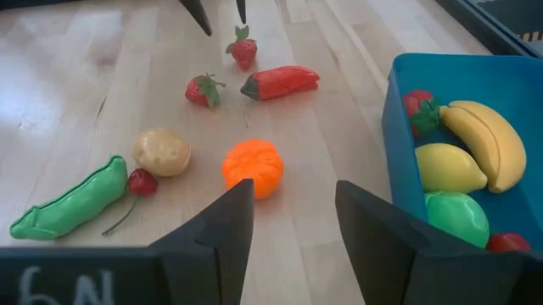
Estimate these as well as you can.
[request] What's the depth to the green pea pod near (x=49, y=220) in cm? Use a full sentence.
[reply] From where the picture was taken, the green pea pod near (x=49, y=220) is about 21.1 cm away.
[request] right of the claw: the green pea pod near (x=49, y=220)?
[reply] No.
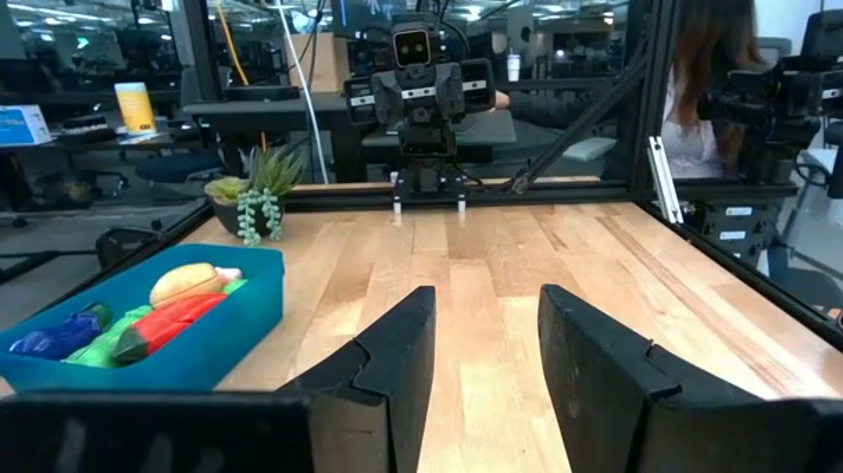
[request] What's the depth to the red pepper near (x=164, y=322) in cm? Use a full sentence.
[reply] From where the picture was taken, the red pepper near (x=164, y=322) is about 32.8 cm away.
[request] right of the claw: the red pepper near (x=164, y=322)?
[reply] No.
